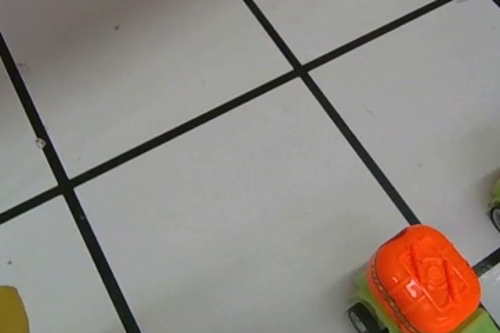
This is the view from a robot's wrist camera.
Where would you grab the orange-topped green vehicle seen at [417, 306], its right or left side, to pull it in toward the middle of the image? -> left
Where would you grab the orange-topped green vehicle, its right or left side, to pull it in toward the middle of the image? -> left
